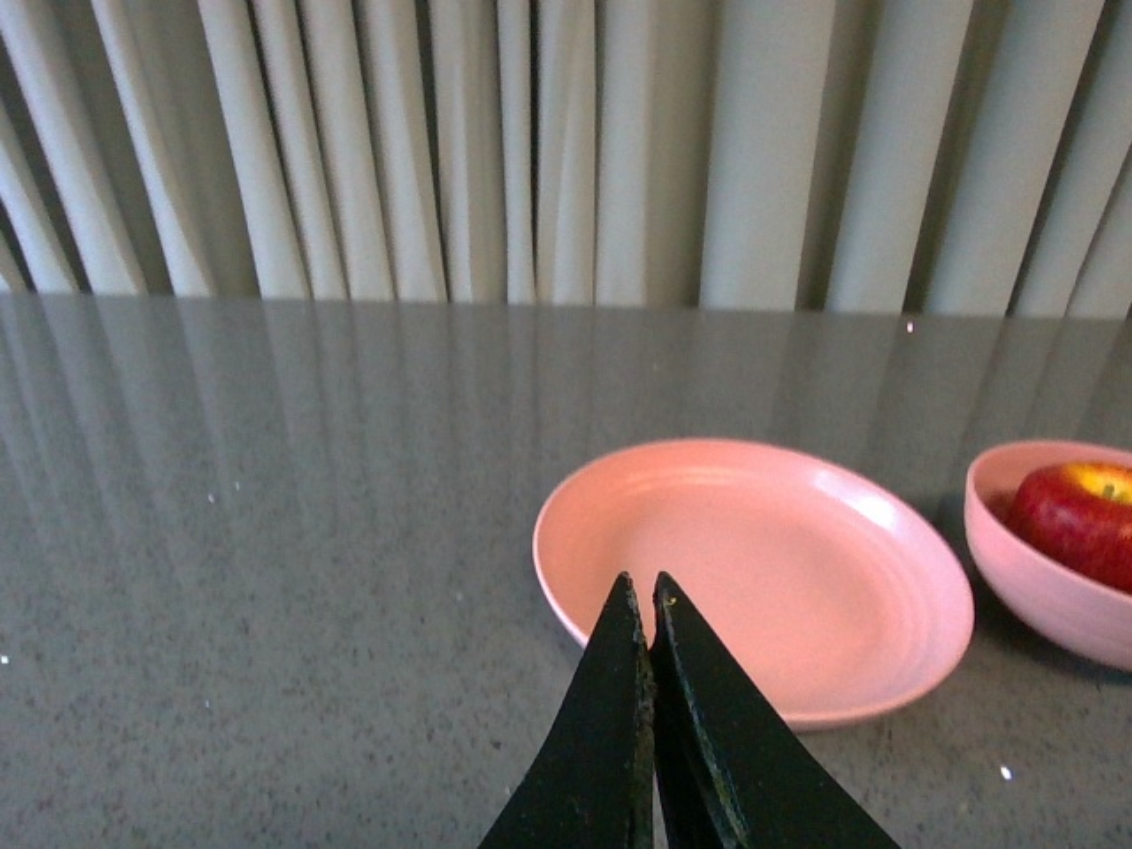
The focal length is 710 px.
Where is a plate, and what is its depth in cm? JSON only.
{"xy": [832, 591], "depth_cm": 34.0}
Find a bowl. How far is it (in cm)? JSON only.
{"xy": [1074, 611], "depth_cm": 28.1}
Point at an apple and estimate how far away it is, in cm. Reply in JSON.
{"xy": [1070, 508], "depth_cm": 31.3}
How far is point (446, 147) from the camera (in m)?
0.66
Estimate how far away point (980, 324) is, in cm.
72.3
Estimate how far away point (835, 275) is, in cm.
72.5
